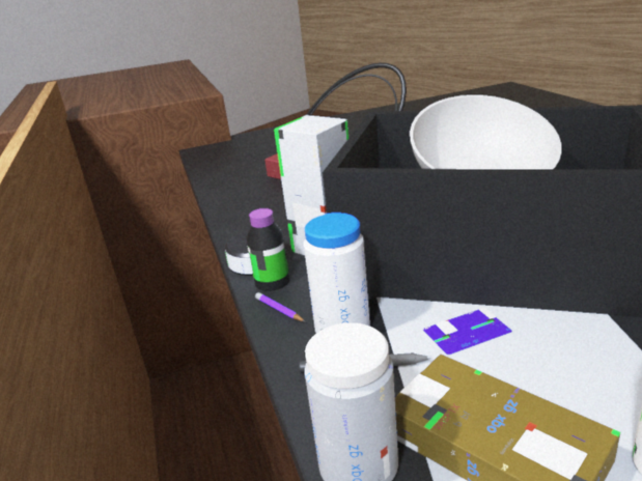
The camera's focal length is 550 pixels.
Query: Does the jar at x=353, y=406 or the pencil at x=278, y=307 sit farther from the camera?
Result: pencil
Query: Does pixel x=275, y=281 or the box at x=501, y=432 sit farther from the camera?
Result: pixel x=275, y=281
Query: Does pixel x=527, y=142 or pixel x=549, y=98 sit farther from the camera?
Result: pixel x=549, y=98
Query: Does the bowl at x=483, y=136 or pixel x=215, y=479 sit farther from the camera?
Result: pixel x=215, y=479
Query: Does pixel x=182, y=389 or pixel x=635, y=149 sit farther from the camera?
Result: pixel x=182, y=389
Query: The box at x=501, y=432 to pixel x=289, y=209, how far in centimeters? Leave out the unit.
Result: 44.9
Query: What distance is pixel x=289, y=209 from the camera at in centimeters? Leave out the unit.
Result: 80.1
